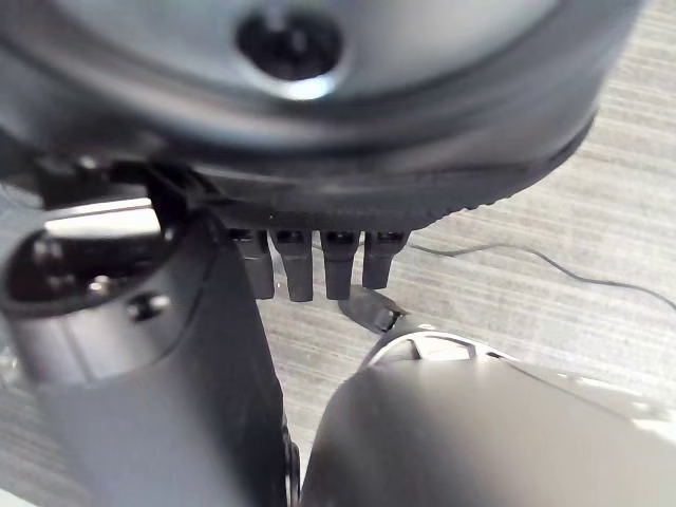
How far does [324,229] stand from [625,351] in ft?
2.33

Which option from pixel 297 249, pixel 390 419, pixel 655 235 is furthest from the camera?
pixel 655 235

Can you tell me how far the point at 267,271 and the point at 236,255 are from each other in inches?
2.73

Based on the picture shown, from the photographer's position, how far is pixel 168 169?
0.06 metres

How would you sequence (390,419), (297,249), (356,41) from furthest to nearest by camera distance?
(297,249)
(390,419)
(356,41)

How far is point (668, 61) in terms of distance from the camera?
1.795ft

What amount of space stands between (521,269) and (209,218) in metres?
0.63

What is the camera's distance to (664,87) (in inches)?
21.61

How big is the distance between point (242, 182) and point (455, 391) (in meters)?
0.09

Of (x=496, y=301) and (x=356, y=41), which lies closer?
(x=356, y=41)

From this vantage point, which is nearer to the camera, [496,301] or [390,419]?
[390,419]

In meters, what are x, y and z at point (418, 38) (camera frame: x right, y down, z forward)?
(0.012, -0.033, 0.047)

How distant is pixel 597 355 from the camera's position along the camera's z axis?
0.57 m

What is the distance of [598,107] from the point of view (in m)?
0.56

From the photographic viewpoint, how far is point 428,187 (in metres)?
0.07

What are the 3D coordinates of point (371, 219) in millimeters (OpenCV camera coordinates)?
(9, -12, 82)

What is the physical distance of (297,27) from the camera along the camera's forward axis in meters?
0.04

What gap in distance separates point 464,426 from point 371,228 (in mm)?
59

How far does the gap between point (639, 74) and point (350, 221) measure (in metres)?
0.78

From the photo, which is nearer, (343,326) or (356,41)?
(356,41)

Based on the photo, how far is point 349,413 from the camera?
0.345 feet

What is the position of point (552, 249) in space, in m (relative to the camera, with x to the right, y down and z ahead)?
(0.388, -0.027, 0.575)

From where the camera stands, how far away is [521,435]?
0.254 feet
